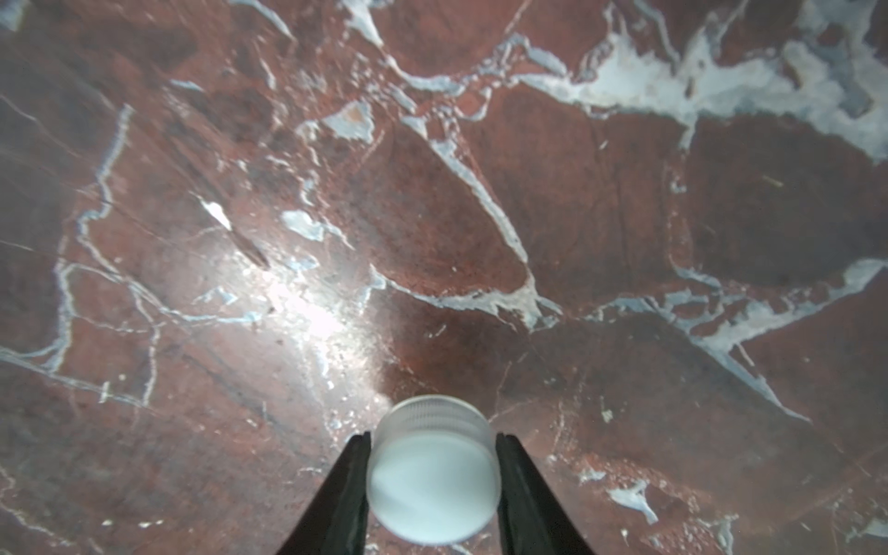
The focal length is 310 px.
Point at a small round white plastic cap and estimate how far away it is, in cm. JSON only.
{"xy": [433, 469], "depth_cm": 8.1}
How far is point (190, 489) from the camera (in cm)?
12.4
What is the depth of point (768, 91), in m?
0.085
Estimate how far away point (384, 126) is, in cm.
8.8
